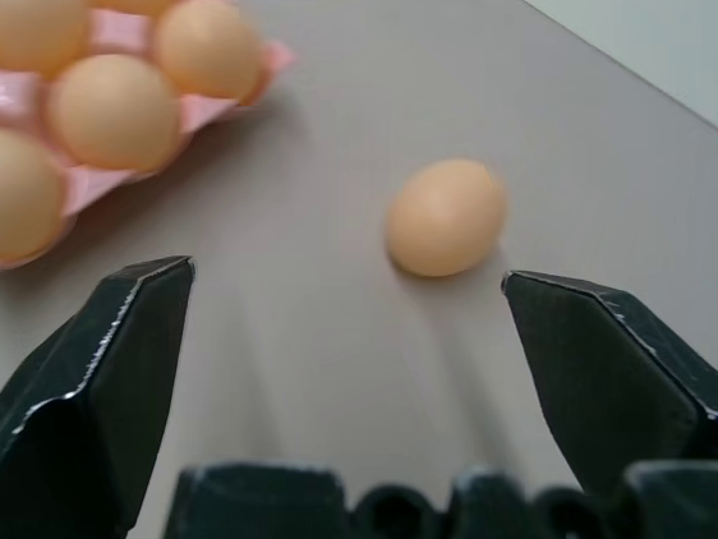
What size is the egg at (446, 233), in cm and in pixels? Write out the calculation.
True size ≈ 3.9 cm
Endpoints: (446, 161), (446, 275)
Apparent size = 275 − 161 = 114 px
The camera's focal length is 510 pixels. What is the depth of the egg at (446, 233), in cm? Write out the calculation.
Distance = focal length × true size / apparent size = 510 × 3.9 / 114 = 17.4 cm
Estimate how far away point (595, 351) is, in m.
0.073
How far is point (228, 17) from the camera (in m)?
0.180
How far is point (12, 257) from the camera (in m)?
0.145
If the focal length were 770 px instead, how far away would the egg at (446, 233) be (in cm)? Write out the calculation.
Distance = focal length × true size / apparent size = 770 × 3.9 / 114 = 26.3 cm
